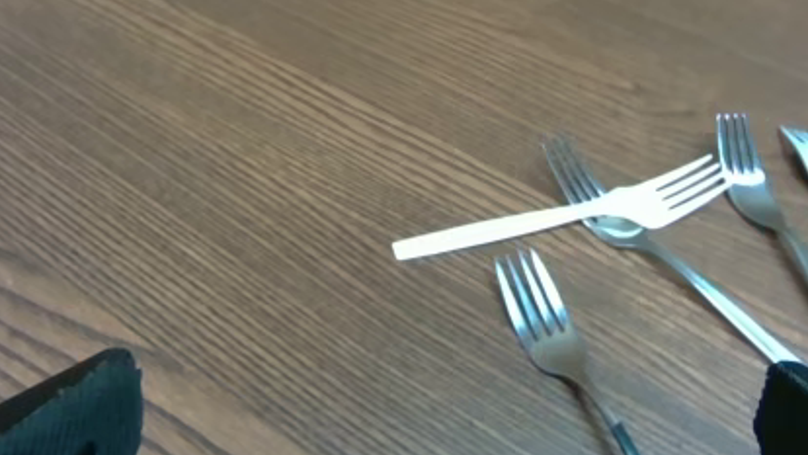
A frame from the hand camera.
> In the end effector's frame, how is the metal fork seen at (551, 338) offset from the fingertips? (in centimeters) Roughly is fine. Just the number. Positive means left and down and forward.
(-4, 11, 13)
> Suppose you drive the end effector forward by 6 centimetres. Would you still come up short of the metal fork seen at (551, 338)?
Yes
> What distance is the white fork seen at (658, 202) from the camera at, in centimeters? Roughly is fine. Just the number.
32
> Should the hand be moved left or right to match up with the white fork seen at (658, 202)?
right
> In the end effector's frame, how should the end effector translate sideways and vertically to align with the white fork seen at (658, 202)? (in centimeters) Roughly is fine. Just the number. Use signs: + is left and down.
(-10, 9)
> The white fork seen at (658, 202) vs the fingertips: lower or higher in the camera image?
Higher
